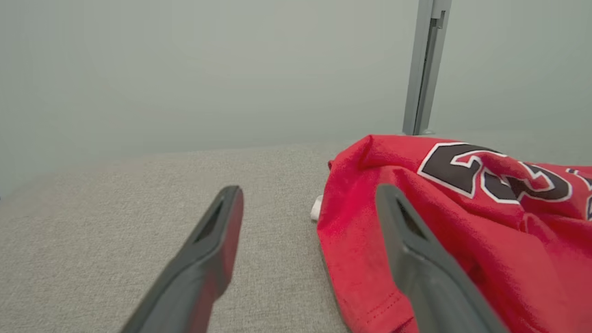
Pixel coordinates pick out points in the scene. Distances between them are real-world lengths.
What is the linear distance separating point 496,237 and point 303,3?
1.882 feet

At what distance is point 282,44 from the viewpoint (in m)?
0.666

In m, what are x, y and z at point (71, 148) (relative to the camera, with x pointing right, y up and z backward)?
(-0.483, 0.040, -0.745)

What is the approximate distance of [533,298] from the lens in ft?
0.550

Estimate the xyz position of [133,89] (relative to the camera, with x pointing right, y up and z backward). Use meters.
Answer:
(-0.326, 0.155, -0.693)

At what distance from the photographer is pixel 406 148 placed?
0.243 meters

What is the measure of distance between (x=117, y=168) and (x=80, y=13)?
1.238 feet

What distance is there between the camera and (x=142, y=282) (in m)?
0.252

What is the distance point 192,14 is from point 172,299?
666 mm

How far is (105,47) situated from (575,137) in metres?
0.800

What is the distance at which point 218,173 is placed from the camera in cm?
39.3

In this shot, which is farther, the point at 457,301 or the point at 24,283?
the point at 24,283

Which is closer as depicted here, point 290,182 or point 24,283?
point 24,283

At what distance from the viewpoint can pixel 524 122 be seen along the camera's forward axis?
773 mm

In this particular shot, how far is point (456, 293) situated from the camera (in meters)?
0.065

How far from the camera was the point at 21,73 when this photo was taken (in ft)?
2.174

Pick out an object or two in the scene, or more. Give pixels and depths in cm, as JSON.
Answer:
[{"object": "garment", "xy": [516, 237], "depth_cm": 19.7}]
